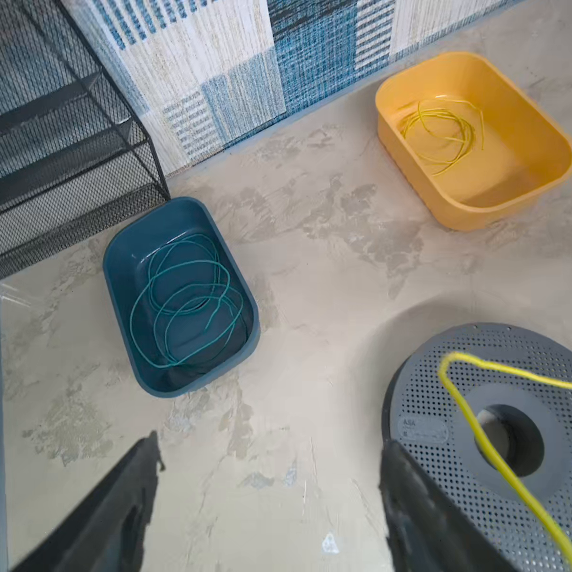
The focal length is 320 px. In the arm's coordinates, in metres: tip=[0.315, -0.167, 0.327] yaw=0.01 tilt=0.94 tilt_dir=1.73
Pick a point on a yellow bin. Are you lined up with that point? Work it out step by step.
Yellow bin: at (473, 212)
Going straight down, the gripper lands at: (320, 449)
Offset right in the image ≈ 0.200 m
Offset up in the image ≈ 0.229 m
Image right, in the arm's axes = (cos(yaw), sin(yaw)) = (cos(0.01), sin(0.01)) = (1.000, 0.010)
Image up, in the arm's axes = (-sin(yaw), cos(yaw)) = (-0.010, 1.000)
Move = offset right × image right + offset up × image up = 0.200 × (1.000, 0.010) + 0.229 × (-0.010, 1.000) = (0.198, 0.231) m
New position = tip + move = (0.315, -0.167) + (0.198, 0.231) = (0.513, 0.064) m
Length of the move = √(0.198² + 0.231²) = 0.304 m
Lined up (within 0.02 m)? 0.304 ≥ 0.02, so no
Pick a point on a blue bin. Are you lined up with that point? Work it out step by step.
Blue bin: at (121, 297)
Going straight down, the gripper lands at: (320, 449)
Offset right in the image ≈ -0.251 m
Offset up in the image ≈ 0.177 m
Image right, in the arm's axes = (cos(yaw), sin(yaw)) = (cos(0.01), sin(0.01)) = (1.000, 0.010)
Image up, in the arm's axes = (-sin(yaw), cos(yaw)) = (-0.010, 1.000)
Move = offset right × image right + offset up × image up = -0.251 × (1.000, 0.010) + 0.177 × (-0.010, 1.000) = (-0.253, 0.174) m
New position = tip + move = (0.315, -0.167) + (-0.253, 0.174) = (0.062, 0.007) m
Length of the move = √((-0.253)² + 0.174²) = 0.307 m
Lined up (within 0.02 m)? 0.307 ≥ 0.02, so no
